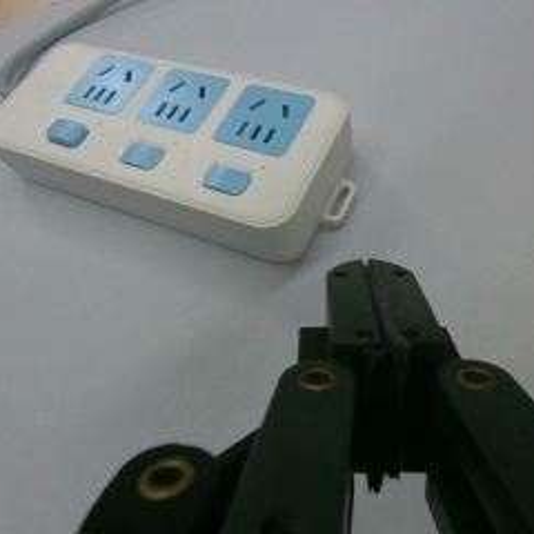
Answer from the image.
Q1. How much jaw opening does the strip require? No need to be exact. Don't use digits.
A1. seven centimetres

